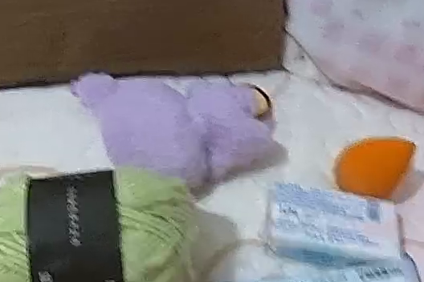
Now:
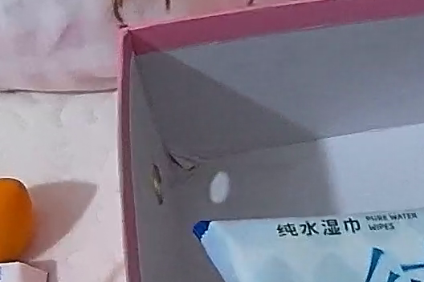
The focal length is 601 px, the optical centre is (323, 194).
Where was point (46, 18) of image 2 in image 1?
out of view
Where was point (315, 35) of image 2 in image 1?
out of view
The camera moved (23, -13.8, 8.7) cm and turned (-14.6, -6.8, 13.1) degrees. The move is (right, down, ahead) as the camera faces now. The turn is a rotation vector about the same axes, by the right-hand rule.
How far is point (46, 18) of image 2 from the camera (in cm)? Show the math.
In image 1: out of view, so can't triangulate
Estimated depth ≈ 28.1 cm
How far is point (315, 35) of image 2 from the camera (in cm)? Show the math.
In image 1: out of view, so can't triangulate
Estimated depth ≈ 24.7 cm
